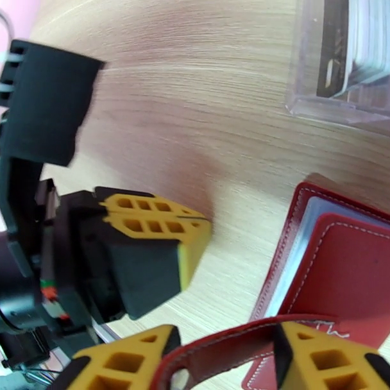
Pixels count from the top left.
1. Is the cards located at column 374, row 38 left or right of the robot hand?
right
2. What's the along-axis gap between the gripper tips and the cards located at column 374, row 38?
1.4 centimetres
